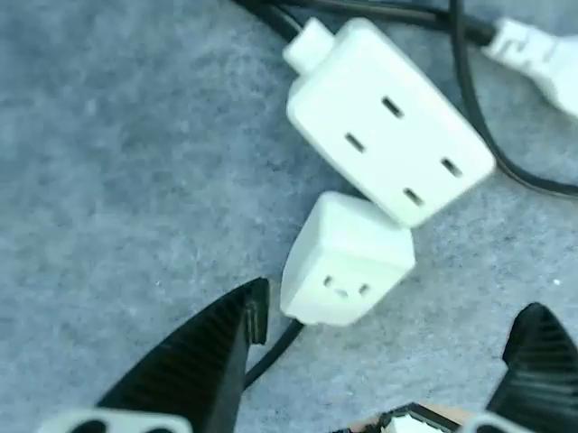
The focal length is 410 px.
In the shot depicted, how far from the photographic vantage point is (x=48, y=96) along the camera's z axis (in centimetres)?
12.1

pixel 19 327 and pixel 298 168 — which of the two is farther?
pixel 19 327

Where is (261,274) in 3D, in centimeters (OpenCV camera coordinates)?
(-1.5, 2.3, 16.3)

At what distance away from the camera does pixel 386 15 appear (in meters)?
0.112

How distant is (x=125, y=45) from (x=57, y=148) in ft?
0.136

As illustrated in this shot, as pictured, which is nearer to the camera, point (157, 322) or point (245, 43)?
point (245, 43)

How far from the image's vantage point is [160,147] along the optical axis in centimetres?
13.1

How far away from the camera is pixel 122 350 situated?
0.619 ft

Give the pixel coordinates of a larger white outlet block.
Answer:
(390,122)

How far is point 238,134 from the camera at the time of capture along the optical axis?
0.130 metres

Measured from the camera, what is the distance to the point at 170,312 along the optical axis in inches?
6.93

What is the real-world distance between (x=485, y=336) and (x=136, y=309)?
159mm

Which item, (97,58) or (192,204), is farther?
(192,204)

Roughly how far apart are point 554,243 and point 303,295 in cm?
10.3

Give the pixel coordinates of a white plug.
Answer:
(542, 50)

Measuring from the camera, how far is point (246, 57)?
0.117 m

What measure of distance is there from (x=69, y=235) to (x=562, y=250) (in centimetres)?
19.0

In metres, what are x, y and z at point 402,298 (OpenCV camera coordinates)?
(0.044, 0.035, 0.175)

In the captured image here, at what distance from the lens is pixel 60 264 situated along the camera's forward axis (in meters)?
0.157
